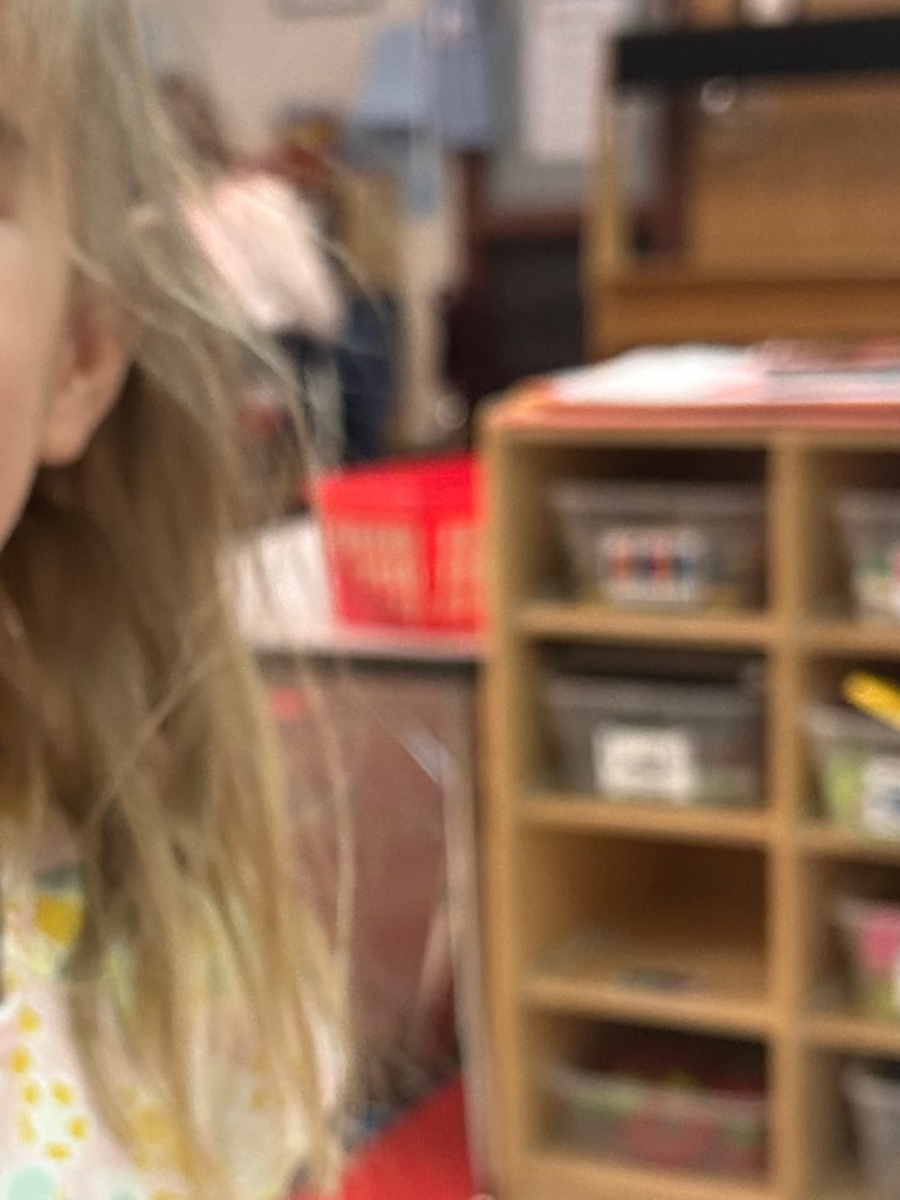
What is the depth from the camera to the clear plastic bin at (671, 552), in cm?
246.1
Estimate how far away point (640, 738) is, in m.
2.523
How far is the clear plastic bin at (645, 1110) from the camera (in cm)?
265.6
